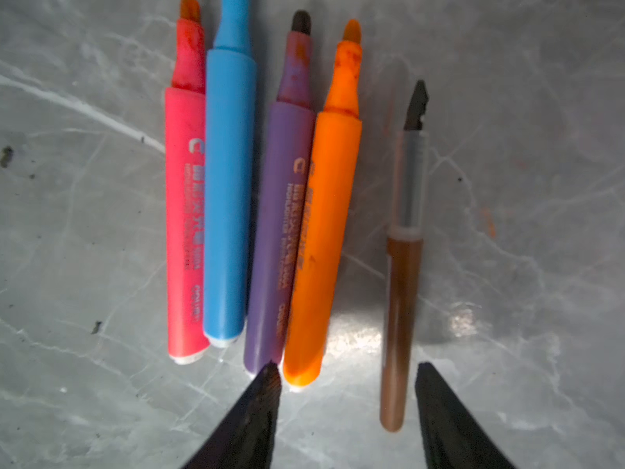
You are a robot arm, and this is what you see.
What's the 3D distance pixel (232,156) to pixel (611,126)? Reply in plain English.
It's about 12.4cm.
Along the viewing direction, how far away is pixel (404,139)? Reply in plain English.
The depth is 8.8cm.
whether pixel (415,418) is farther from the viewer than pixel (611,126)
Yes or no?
Yes
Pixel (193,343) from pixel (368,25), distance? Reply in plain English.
12.7cm or so.
